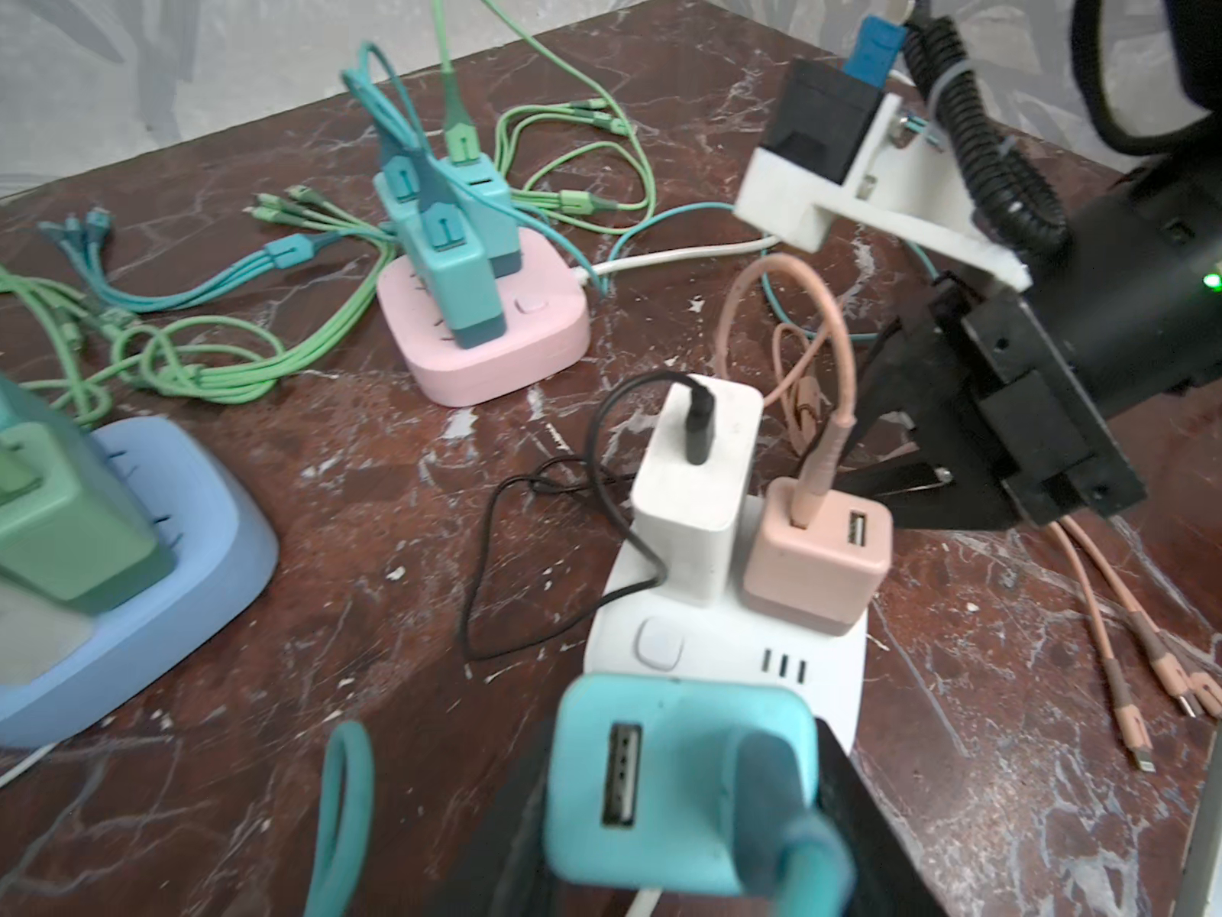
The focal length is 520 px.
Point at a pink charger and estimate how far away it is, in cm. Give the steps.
Location: (819, 556)
Edges: (757, 535), (885, 573)
Size in pixels = sqrt((885 - 757)**2 + (573 - 535)**2) = 134 px
Actual size ~ 3.9 cm
Distance = focal length * actual size / size in pixels = 520 * 3.9 / 134 = 15.1 cm
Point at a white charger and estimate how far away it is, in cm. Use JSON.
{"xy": [695, 476], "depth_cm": 15.6}
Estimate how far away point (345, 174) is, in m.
0.388
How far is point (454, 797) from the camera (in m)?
0.182
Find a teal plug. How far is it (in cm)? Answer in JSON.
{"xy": [672, 778], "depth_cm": 7.4}
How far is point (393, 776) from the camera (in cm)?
18.4
